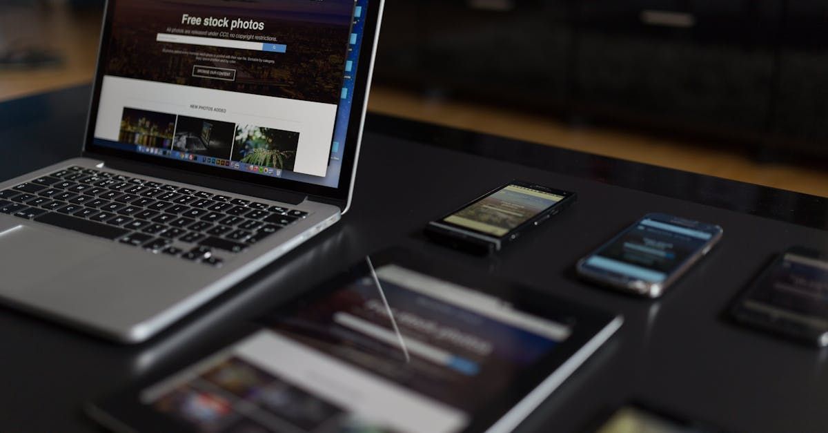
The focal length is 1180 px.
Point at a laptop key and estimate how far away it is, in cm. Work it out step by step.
Location: (81, 226)
Edge pixels: (36, 217), (125, 234)
Size in pixels = sqrt((125 - 36)^2 + (234 - 217)^2) = 91 px
Actual size: about 8.0 cm
Distance = focal length * actual size / size in pixels = 1180 * 8.0 / 91 = 103.7 cm
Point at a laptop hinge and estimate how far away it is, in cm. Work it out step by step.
Location: (199, 180)
Edge pixels: (83, 155), (303, 200)
Size in pixels = sqrt((303 - 83)^2 + (200 - 155)^2) = 225 px
Actual size: about 21.9 cm
Distance = focal length * actual size / size in pixels = 1180 * 21.9 / 225 = 114.9 cm
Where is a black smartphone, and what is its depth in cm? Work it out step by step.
Location: (498, 217)
Edge pixels: (432, 239), (573, 193)
Size in pixels = sqrt((573 - 432)^2 + (239 - 193)^2) = 148 px
Actual size: about 13.3 cm
Distance = focal length * actual size / size in pixels = 1180 * 13.3 / 148 = 106.0 cm
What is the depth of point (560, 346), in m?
0.860
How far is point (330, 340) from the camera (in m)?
0.864
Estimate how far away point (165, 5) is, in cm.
122.2
